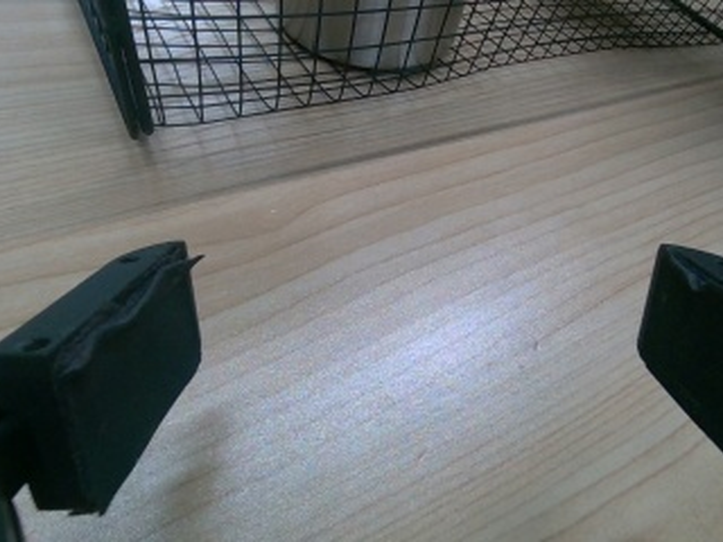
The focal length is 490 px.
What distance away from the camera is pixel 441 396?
131 millimetres

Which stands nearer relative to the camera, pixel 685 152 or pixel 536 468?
pixel 536 468

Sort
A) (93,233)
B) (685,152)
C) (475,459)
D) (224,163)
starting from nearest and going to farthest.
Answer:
(475,459), (93,233), (224,163), (685,152)

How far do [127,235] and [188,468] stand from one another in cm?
7.1

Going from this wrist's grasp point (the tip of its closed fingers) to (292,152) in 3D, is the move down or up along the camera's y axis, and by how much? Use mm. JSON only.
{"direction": "up", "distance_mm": 49}

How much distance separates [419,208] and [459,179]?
0.025 m

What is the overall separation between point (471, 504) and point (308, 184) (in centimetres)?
11.1

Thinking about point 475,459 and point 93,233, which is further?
point 93,233

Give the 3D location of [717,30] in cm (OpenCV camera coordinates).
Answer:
(23.4, -15.9, 30.7)

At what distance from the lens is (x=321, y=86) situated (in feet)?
0.671

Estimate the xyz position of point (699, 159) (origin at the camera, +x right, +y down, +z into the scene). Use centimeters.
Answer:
(15.7, -5.2, 21.8)

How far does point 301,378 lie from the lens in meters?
0.129

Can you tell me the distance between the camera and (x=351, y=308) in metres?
0.143

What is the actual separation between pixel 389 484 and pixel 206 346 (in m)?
0.058

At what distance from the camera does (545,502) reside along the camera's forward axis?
118 mm

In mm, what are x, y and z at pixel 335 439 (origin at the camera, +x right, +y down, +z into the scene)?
(-6, 41, 120)

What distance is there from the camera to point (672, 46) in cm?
28.6

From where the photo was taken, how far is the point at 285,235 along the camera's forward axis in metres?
0.155

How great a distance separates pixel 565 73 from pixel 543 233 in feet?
0.394

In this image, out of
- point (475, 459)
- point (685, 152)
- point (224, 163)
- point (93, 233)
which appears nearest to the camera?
point (475, 459)

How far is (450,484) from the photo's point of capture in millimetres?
118

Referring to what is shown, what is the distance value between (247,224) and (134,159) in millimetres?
46

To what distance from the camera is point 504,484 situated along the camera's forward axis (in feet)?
0.391

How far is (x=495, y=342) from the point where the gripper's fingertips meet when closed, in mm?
42

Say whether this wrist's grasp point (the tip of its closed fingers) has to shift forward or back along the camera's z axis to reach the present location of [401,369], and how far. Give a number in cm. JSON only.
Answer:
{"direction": "forward", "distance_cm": 2.2}

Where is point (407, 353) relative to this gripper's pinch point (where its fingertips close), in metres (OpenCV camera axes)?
(-0.003, 0.017, 0.025)
